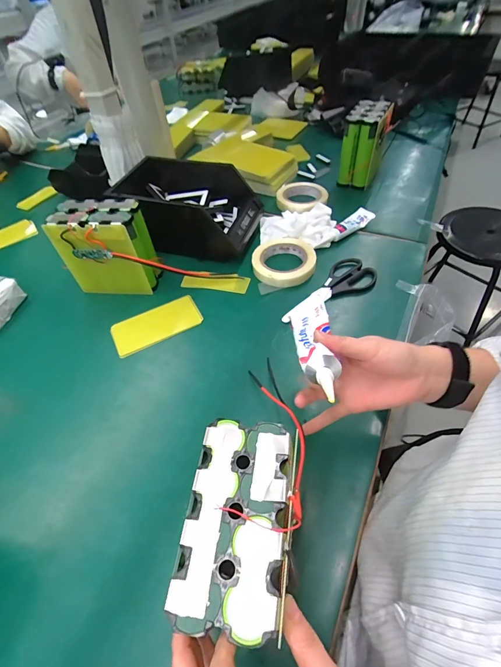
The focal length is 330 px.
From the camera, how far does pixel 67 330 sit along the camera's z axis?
55.5 cm

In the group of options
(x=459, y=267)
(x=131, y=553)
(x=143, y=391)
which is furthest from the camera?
(x=459, y=267)

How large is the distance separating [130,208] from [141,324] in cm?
18.1

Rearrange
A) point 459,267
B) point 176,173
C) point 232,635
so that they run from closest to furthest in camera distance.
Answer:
point 232,635
point 176,173
point 459,267

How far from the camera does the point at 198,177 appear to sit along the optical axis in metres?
0.663

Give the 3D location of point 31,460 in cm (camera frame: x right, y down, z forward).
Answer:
(-27.6, 16.0, 41.6)

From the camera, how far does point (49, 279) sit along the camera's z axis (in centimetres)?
65.5

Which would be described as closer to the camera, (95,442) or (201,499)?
(201,499)

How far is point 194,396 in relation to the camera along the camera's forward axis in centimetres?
45.9

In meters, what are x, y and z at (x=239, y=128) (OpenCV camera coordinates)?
(-0.037, -0.659, 1.065)

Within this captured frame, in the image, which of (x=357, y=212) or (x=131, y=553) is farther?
(x=357, y=212)

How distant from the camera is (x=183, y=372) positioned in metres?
0.486

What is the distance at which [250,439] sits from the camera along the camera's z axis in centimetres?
27.0

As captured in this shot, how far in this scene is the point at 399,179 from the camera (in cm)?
81.6

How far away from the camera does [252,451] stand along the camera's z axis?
0.868ft

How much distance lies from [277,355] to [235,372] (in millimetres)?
67

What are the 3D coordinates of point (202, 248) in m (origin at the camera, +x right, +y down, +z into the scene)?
(-0.090, -0.158, 0.617)

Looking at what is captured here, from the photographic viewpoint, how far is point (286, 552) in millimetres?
224

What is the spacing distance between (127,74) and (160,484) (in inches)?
28.17

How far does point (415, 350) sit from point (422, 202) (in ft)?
1.874

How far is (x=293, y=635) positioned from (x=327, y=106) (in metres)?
1.293

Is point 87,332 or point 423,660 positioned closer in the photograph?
point 423,660

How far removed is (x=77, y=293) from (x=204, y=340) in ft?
0.923
